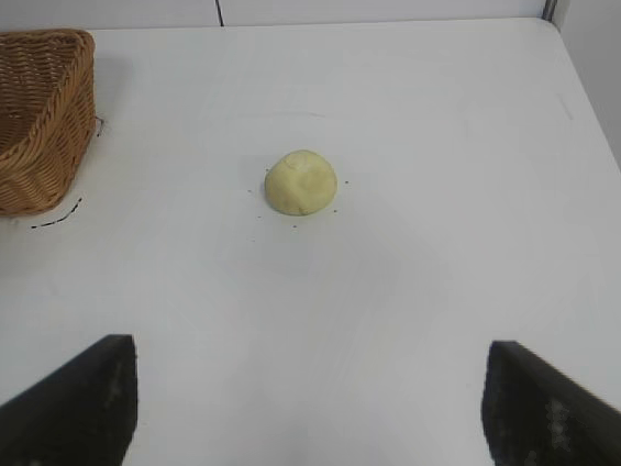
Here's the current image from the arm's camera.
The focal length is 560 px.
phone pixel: no phone in view
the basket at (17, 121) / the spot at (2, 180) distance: 16.8 cm
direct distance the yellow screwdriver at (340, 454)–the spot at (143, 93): not in view
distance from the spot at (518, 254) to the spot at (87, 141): 40.7 cm
